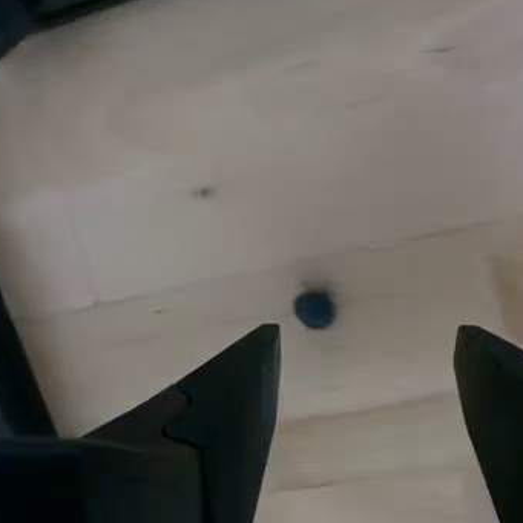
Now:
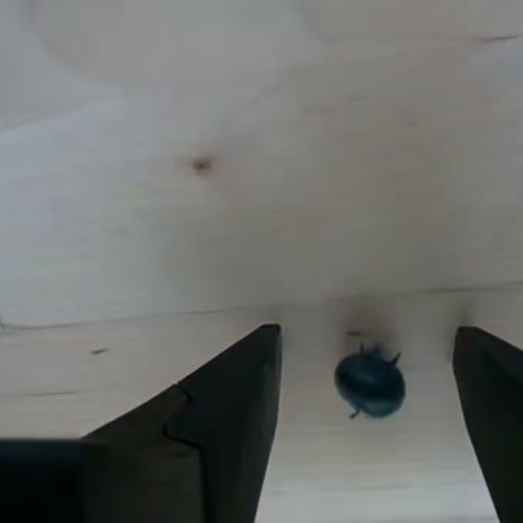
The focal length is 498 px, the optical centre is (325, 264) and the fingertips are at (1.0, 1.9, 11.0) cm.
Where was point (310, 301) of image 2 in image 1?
[276, 264]
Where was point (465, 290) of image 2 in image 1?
[366, 249]
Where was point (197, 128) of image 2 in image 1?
[201, 173]
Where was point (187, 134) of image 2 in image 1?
[196, 177]
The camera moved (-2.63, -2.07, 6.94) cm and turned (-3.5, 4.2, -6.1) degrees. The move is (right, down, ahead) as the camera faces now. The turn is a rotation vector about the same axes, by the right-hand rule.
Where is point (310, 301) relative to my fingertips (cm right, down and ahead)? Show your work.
In image 1: (276, 264)
Lens distortion: small
Without the rotation = (276, 264) rotated by (3.5, -4.2, 6.1) degrees = (241, 226)
Disparity in y = 226 - 301 = -75 px
Pixels from centre = 226 - 264 = -38 px
Depth = (focal length × move down - pixels from centre × move ahead) / disparity = (498 × (-2.07) - (-38) × 6.94) / (-75) = (-1030.86 - (-263.72)) / (-75) = -767.14 / (-75) = 10.2 cm
Right of the camera = (x - centre x) × depth / focal length = (310 - 325) × 10.2 / 498 = -0.3 cm
Down from the camera = (y - centre y) × depth / focal length = (301 - 264) × 10.2 / 498 = 0.8 cm
Offset = (right, down, depth) - fingertips = (-0.3, 0.8, 10.2) - (1.0, 1.9, 11.0) = (-1.3, -1.1, -0.8) cm
Between the fingers? maybe
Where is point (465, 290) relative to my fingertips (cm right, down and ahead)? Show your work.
In image 1: (366, 249)
Lens distortion: small
Without the rotation = (366, 249) rotated by (3.5, -4.2, 6.1) degrees = (333, 221)
Disparity in x = 333 - 465 = -132 px
Pixels from centre = 333 - 325 = 8 px
Depth = (focal length × move right - pixels from centre × move ahead) / disparity = (498 × (-2.63) - 8 × 6.94) / (-132) = (-1309.74 - 55.52) / (-132) = -1365.26 / (-132) = 10.3 cm
Right of the camera = (x - centre x) × depth / focal length = (465 - 325) × 10.3 / 498 = 2.9 cm
Down from the camera = (y - centre y) × depth / focal length = (290 - 264) × 10.3 / 498 = 0.5 cm
Offset = (right, down, depth) - fingertips = (2.9, 0.5, 10.3) - (1.0, 1.9, 11.0) = (1.9, -1.4, -0.7) cm
Between the fingers? maybe
